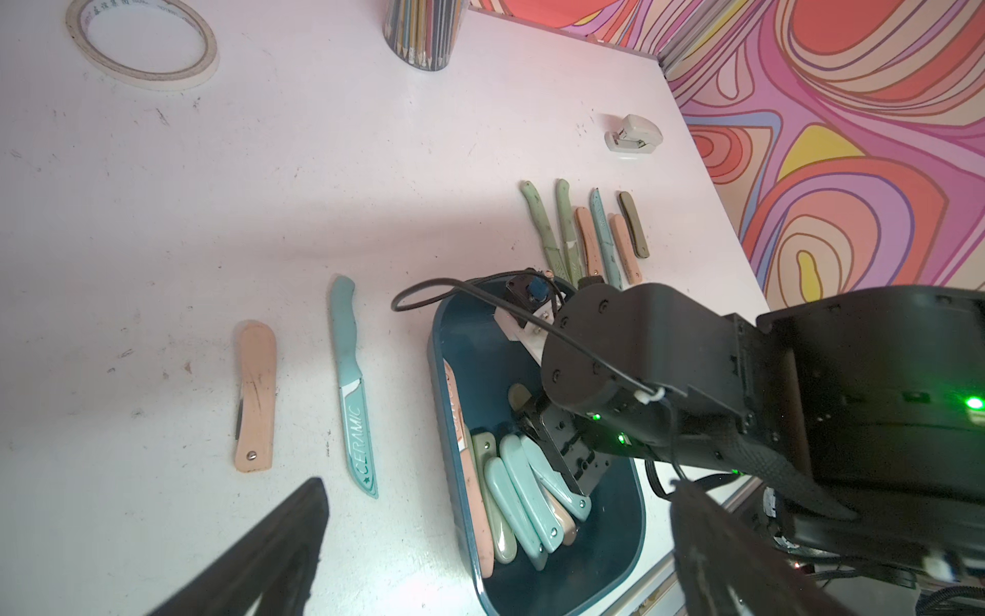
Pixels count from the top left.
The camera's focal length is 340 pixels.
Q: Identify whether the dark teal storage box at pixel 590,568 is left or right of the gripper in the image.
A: Right, as far as I can tell.
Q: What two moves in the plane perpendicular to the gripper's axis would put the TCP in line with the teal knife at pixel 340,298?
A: The sideways and vertical offset from the gripper's axis to the teal knife at pixel 340,298 is 13.1 centimetres to the left and 4.1 centimetres down.
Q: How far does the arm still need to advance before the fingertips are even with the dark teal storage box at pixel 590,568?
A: 9.9 centimetres in the pointing direction.
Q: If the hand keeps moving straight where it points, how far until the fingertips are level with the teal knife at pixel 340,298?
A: Around 20.2 centimetres to go.
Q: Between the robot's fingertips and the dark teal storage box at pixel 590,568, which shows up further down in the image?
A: The dark teal storage box at pixel 590,568 is further down in the image.
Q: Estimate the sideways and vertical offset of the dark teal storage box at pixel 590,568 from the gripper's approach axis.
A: Move 7.9 centimetres to the right and 22.3 centimetres down.
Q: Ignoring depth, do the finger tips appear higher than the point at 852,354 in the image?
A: No.
